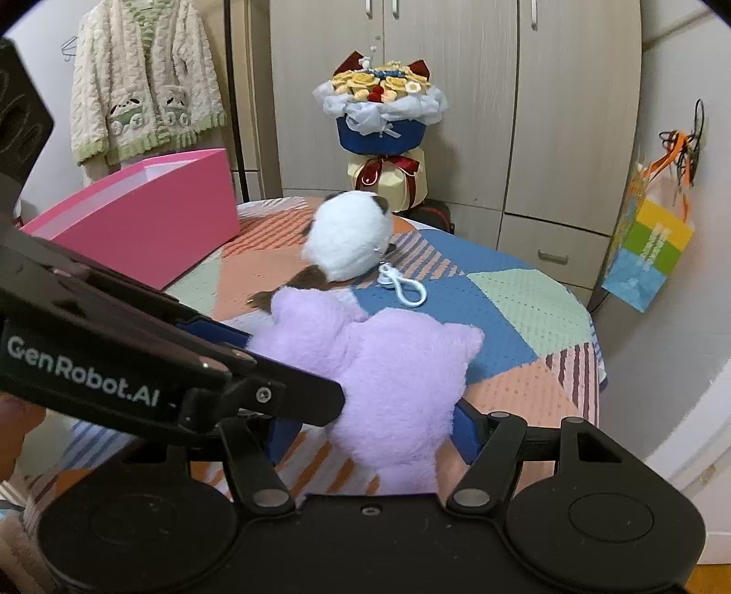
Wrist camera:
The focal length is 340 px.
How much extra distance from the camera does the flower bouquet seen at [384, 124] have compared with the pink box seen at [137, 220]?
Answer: Around 34.3 cm deeper.
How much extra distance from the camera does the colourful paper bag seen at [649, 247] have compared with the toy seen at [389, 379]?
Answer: Around 28.6 cm deeper.
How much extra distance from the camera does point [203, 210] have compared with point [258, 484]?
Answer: Around 26.9 cm deeper.
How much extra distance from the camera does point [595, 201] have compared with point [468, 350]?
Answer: Around 60.5 cm deeper.
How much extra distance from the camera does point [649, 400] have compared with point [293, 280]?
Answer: Around 17.6 cm deeper.
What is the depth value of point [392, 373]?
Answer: 12.3 cm, roughly.
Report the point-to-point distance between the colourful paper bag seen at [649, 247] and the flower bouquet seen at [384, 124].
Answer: Looks like 54.3 cm.
